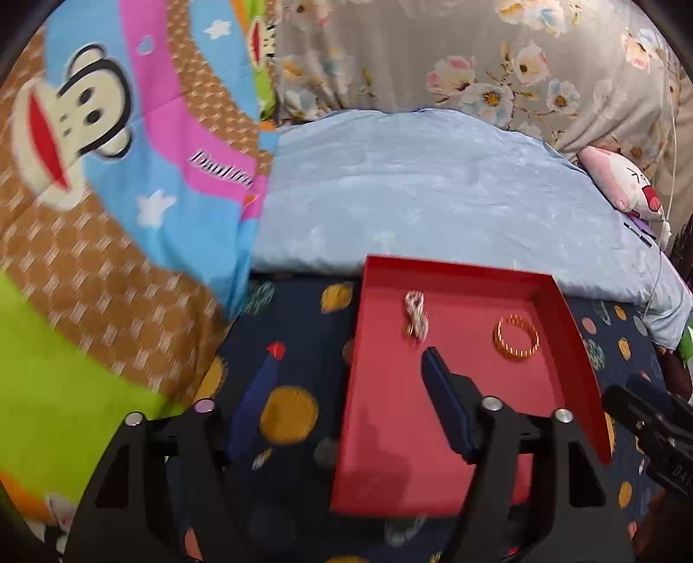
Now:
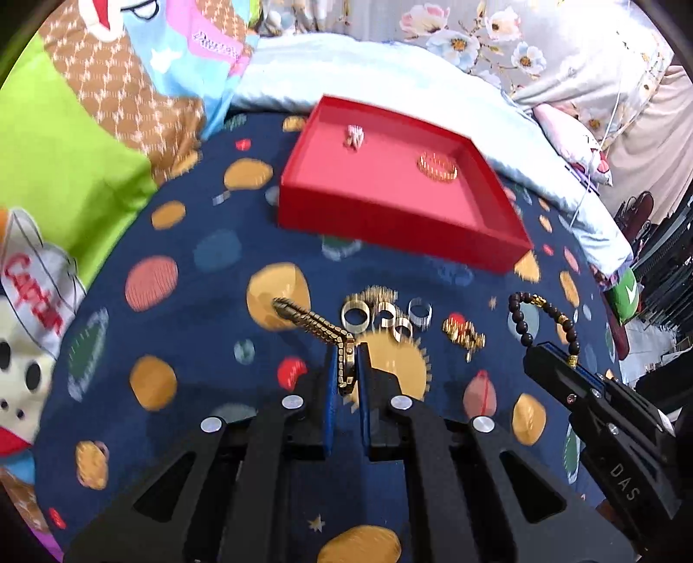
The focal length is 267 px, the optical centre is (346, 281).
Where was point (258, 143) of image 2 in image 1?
[293, 349]
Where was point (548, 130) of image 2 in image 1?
[599, 179]
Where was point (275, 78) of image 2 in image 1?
[301, 216]
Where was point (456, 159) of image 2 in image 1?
[533, 304]
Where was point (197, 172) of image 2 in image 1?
[225, 403]
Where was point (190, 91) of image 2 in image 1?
[194, 266]
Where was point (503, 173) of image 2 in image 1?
[581, 295]
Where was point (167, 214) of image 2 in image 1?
hidden
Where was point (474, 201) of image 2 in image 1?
[557, 374]
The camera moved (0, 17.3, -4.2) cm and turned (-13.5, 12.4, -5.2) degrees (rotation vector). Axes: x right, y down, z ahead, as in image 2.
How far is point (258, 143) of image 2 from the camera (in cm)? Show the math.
In image 1: (293, 349)
Lens distortion: too large to triangulate
Estimated depth: about 29.0 cm
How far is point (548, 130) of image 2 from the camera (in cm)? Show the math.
In image 1: (599, 179)
Lens distortion: too large to triangulate
Estimated depth: about 74.3 cm
